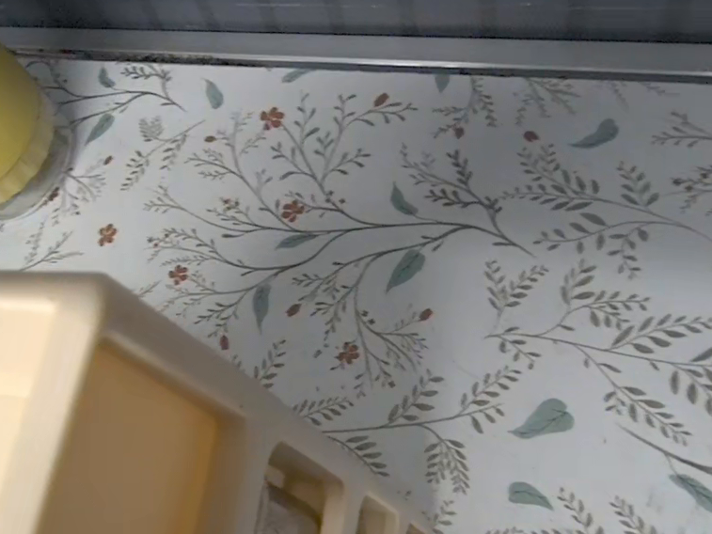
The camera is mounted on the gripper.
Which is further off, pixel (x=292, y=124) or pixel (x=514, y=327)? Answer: pixel (x=292, y=124)
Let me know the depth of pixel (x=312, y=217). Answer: 42.9 cm
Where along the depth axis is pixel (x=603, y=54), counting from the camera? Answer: 42.6 cm
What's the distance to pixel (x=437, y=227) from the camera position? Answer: 40.4 cm
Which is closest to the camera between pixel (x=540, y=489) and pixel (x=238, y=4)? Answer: pixel (x=540, y=489)
